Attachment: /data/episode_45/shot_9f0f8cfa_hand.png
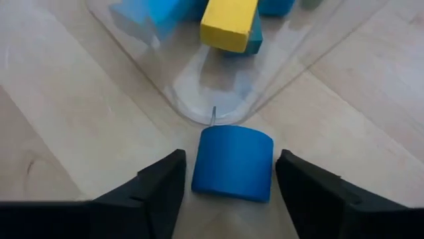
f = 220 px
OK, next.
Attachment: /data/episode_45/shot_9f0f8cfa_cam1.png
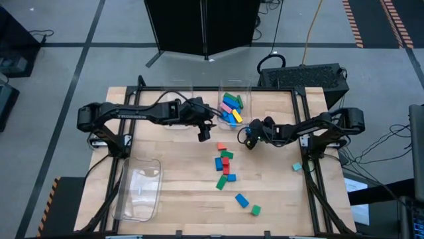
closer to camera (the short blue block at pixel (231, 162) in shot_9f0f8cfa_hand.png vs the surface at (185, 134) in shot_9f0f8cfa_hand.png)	The short blue block at pixel (231, 162) in shot_9f0f8cfa_hand.png.
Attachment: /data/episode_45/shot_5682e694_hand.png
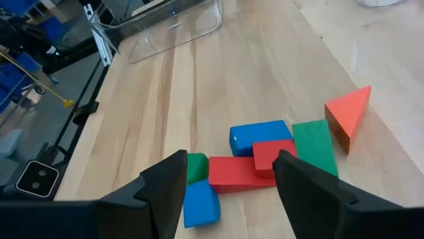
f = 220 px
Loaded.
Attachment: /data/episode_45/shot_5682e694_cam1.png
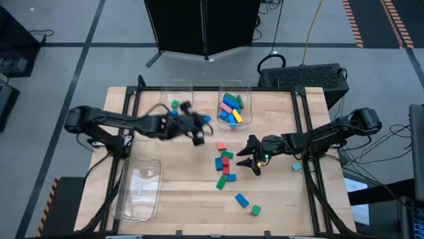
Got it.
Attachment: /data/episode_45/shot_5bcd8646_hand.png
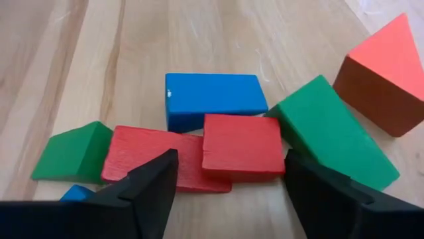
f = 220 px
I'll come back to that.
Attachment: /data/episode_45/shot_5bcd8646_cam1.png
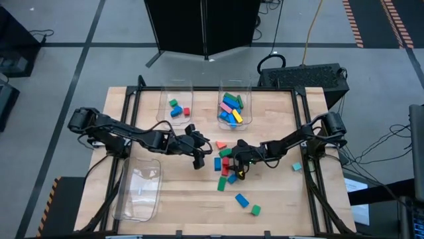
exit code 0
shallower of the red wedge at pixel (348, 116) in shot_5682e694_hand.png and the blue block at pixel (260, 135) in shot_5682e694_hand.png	The red wedge.
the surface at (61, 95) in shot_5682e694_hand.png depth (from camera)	104.5 inches.
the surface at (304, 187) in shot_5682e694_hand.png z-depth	3.1 inches.
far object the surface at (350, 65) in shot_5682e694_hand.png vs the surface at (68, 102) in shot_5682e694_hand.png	The surface at (68, 102) in shot_5682e694_hand.png.
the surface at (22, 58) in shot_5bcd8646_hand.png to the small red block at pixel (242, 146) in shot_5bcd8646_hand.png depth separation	4.4 inches.
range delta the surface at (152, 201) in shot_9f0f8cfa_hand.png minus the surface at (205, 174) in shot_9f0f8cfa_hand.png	-1.2 inches.
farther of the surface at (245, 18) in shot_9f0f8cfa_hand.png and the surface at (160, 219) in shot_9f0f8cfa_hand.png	The surface at (245, 18) in shot_9f0f8cfa_hand.png.
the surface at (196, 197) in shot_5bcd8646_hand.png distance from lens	4.6 inches.
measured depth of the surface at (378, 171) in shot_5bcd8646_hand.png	3.6 inches.
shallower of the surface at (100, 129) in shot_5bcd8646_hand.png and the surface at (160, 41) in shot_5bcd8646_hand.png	The surface at (100, 129) in shot_5bcd8646_hand.png.
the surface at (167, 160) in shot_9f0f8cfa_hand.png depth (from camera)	3.5 inches.
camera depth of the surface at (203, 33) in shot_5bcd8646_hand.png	7.0 inches.
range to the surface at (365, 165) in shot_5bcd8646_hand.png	3.7 inches.
